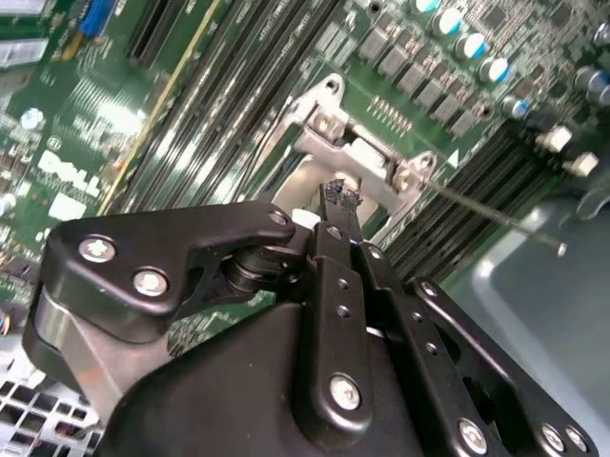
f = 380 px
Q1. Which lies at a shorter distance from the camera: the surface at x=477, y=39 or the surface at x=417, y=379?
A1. the surface at x=417, y=379

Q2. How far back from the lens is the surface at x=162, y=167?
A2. 16.4 centimetres

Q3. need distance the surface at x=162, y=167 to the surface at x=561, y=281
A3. 18.2 centimetres

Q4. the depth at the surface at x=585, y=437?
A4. 8.8 centimetres

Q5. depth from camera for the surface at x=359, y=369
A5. 7.0 centimetres

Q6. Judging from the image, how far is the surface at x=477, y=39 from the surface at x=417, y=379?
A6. 13.0 centimetres

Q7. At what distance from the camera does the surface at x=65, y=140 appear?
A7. 15.9 centimetres

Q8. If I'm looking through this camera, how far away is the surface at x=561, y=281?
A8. 16.4 centimetres

